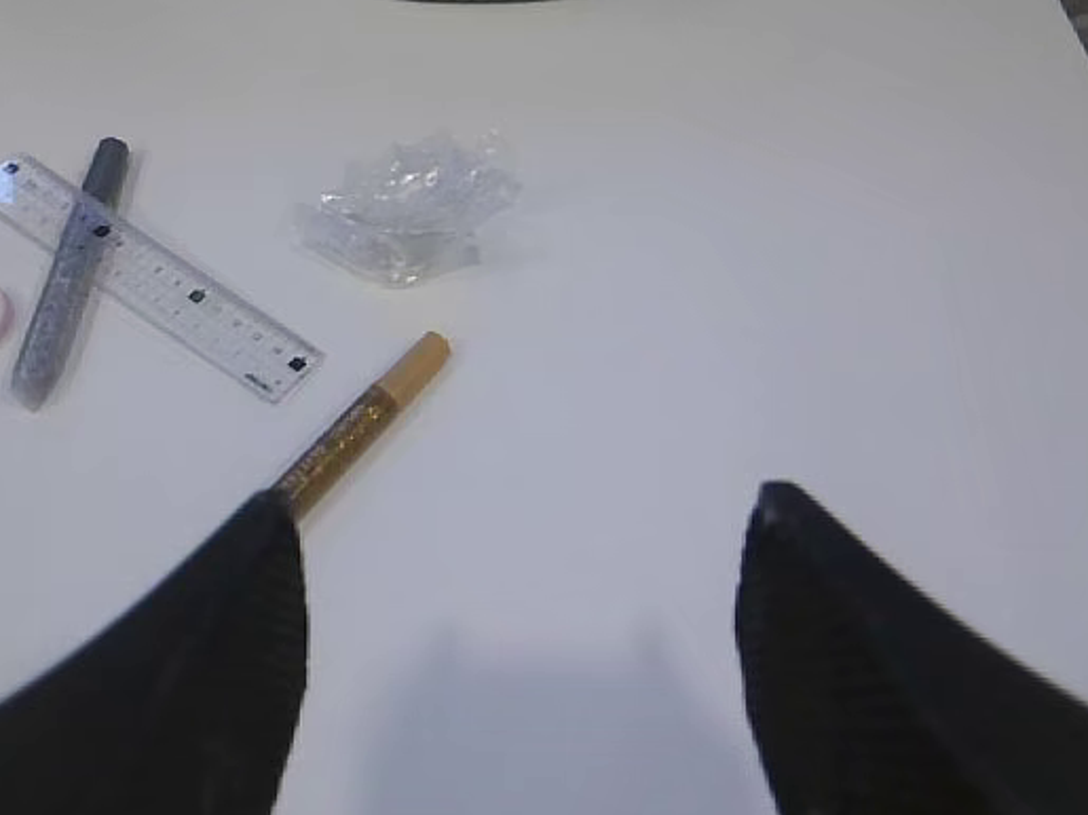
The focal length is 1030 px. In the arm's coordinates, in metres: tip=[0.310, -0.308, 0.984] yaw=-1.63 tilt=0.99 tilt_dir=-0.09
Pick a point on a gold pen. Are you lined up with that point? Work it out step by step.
Gold pen: pixel (362, 423)
Going straight down, the gripper lands at: (474, 783)
Error right in the image: about -0.041 m
Error up in the image: about 0.117 m
Image right, in the arm's axes = (cos(yaw), sin(yaw)) = (cos(-1.63), sin(-1.63)) = (-0.059, -0.998)
Image up, in the arm's axes = (-sin(yaw), cos(yaw)) = (0.998, -0.059)
Move = error right * image right + error up * image up = -0.041 * (-0.059, -0.998) + 0.117 * (0.998, -0.059) = (0.119, 0.034) m
Goal = tip + move = (0.310, -0.308) + (0.119, 0.034) = (0.429, -0.274) m
Length of the move = sqrt(0.119^2 + 0.034^2) = 0.124 m
Lined up (within 0.02 m)? 0.124 >= 0.02, so no
